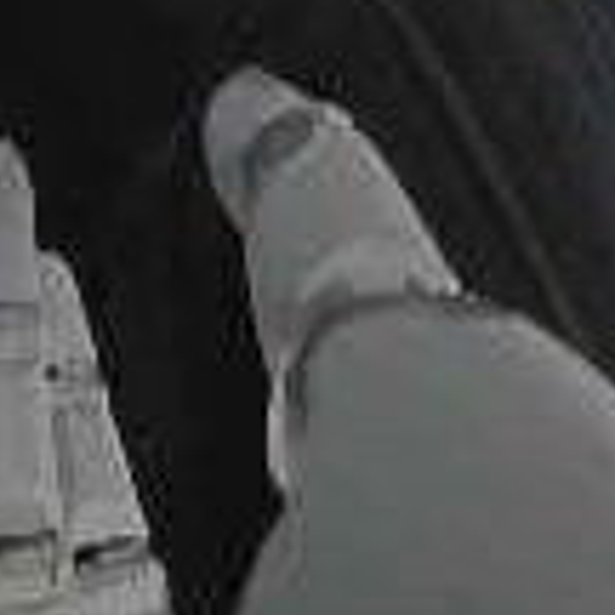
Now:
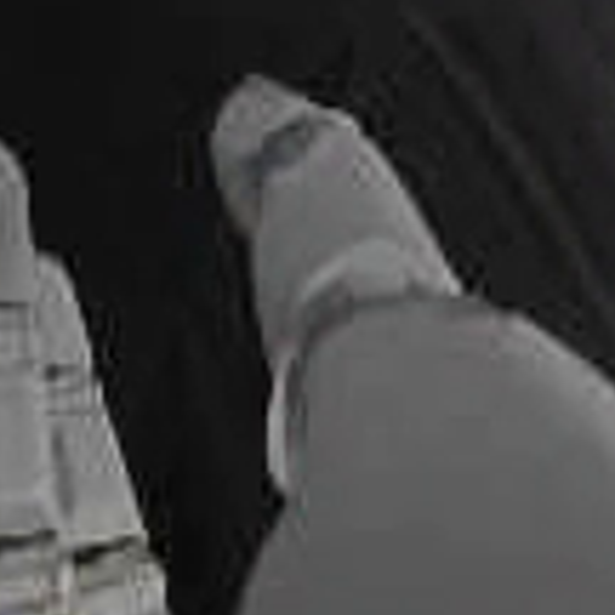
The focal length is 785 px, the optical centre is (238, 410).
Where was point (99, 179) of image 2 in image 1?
[21, 111]
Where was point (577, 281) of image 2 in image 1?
[527, 266]
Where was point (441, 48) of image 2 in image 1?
[396, 14]
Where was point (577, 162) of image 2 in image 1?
[533, 145]
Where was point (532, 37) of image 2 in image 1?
[493, 14]
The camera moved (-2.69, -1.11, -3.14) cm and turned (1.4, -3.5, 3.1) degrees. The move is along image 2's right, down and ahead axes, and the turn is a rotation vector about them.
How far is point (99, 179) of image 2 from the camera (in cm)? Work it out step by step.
Match in image 1: (21, 111)
Lens distortion: too large to triangulate
Estimated depth ≈ 60.6 cm
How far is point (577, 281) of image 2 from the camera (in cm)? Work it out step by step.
Match in image 1: (527, 266)
Lens distortion: too large to triangulate
Estimated depth ≈ 104.8 cm
